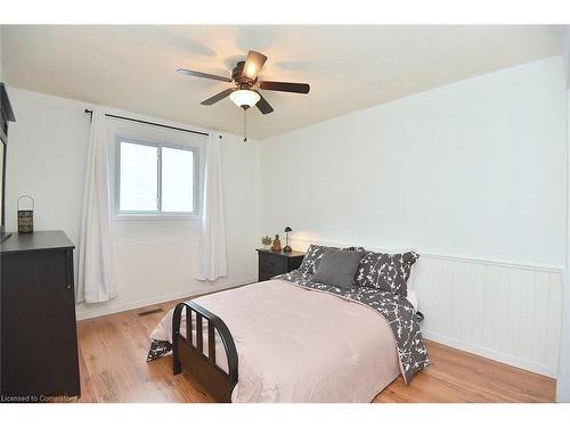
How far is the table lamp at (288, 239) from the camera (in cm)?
417.8
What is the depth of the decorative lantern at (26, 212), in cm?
262.7
